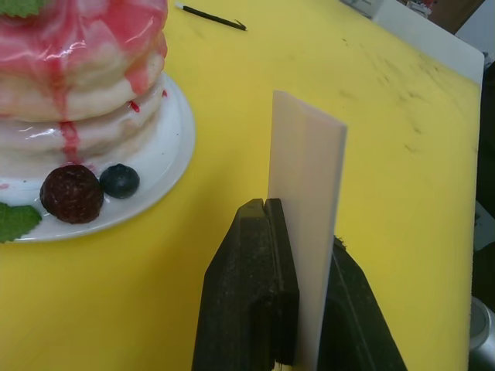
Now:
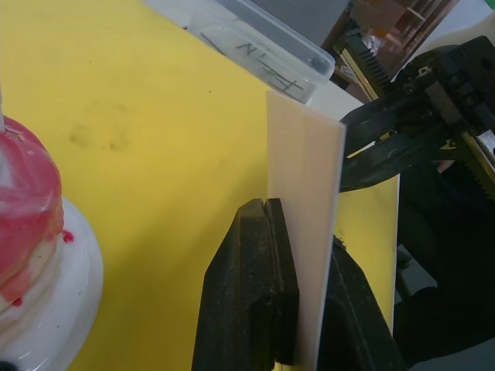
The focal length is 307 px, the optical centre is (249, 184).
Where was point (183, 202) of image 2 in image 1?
[257, 88]
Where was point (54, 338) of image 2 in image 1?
[162, 161]
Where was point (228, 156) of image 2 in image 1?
[297, 55]
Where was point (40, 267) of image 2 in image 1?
[153, 77]
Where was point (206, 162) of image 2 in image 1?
[276, 59]
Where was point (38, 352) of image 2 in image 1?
[151, 168]
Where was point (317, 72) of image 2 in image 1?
out of view
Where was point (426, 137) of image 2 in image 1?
out of view
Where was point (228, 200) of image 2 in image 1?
[300, 91]
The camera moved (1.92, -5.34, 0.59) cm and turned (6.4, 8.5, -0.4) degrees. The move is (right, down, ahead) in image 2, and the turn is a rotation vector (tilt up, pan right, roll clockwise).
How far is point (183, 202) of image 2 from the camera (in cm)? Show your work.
Match in image 1: (257, 88)
Lens distortion: small
Corrected for the turn = (257, 88) rotated by (-6.4, -8.5, 0.4) degrees = (212, 124)
Parallax in y = 124 - 202 = -78 px
Pixels from centre = 124 - 184 = -60 px
Depth = (focal length * move down - pixels from centre * move ahead) / parallax = (307 * (-5.34) - (-60) * 0.59) / (-78) = (-1639.38 - (-35.4)) / (-78) = -1603.98 / (-78) = 20.6 cm
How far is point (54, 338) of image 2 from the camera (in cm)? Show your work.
Match in image 1: (162, 161)
Lens distortion: small
Corrected for the turn = (162, 161) rotated by (-6.4, -8.5, 0.4) degrees = (111, 194)
Parallax in y = 194 - 338 = -144 px
Pixels from centre = 194 - 184 = 10 px
Depth = (focal length * move down - pixels from centre * move ahead) / parallax = (307 * (-5.34) - 10 * 0.59) / (-144) = (-1639.38 - 5.9) / (-144) = -1645.28 / (-144) = 11.4 cm
